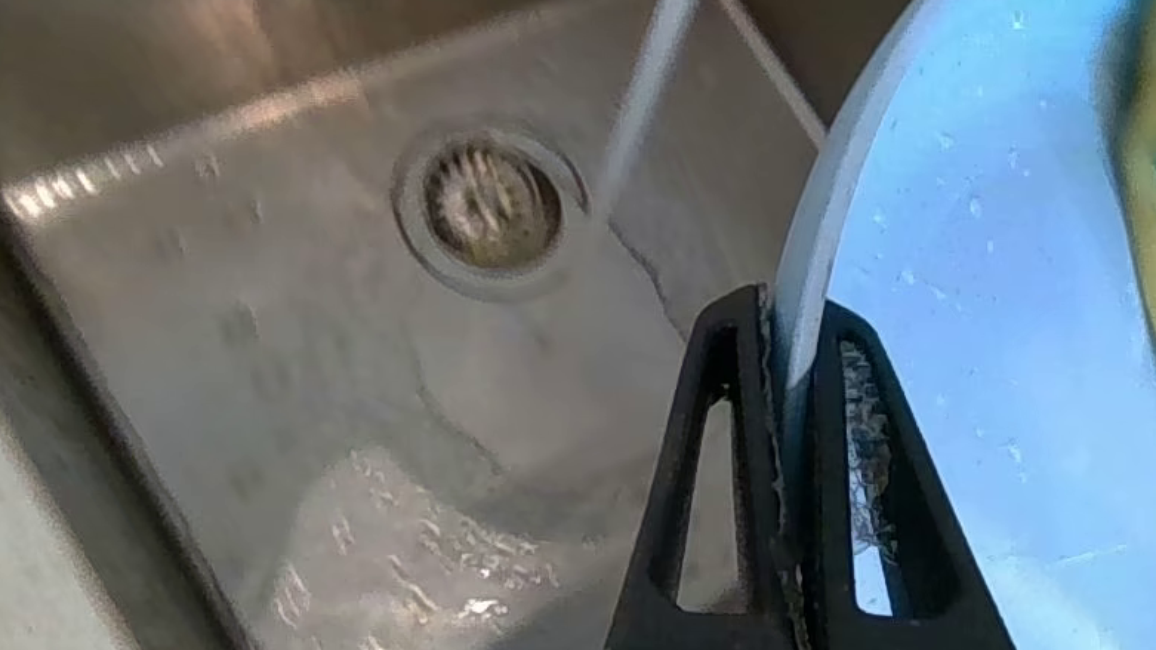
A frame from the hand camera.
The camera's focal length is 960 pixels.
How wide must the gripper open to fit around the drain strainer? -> 0.10 m
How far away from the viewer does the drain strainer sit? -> 0.56 m
